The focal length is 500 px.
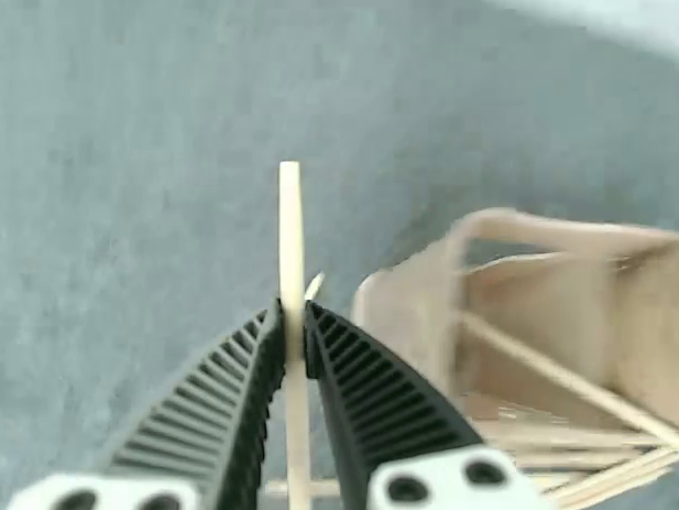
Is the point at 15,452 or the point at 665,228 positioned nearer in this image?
the point at 15,452

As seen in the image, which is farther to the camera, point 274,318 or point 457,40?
point 457,40

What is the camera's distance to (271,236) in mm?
319

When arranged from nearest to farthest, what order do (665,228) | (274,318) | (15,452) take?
(274,318) < (15,452) < (665,228)

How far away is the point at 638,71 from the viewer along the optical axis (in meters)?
0.358

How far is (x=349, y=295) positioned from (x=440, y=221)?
0.079 meters

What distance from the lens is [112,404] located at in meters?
0.293

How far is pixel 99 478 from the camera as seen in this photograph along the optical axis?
0.072m

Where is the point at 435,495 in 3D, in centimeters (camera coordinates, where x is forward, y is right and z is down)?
(6.9, 1.3, 3.3)

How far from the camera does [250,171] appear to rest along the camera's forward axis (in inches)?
12.60

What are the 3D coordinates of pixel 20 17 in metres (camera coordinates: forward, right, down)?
(0.315, -0.203, -0.151)

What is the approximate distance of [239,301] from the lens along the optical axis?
311mm

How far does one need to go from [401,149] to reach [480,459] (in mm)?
277

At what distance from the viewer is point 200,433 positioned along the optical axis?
0.278 ft

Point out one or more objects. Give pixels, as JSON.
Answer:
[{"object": "beige basket", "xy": [505, 289]}]

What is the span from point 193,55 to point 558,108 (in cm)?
24.7

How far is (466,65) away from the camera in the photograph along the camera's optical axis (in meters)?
0.342

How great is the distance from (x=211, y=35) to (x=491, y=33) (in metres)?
0.189
